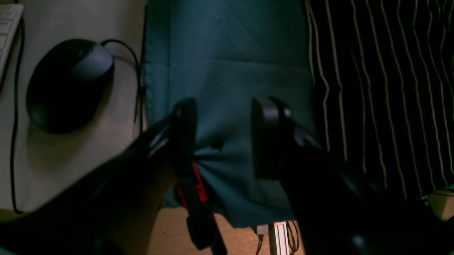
wondering how long the black mouse is
Answer in a sentence.

At full length, the black mouse measures close to 10.9 centimetres.

How far is the black mouse at (68, 85) to the keyboard at (9, 29)? Answer in a sentence.

The Euclidean distance from the black mouse to the keyboard measures 11.5 centimetres.

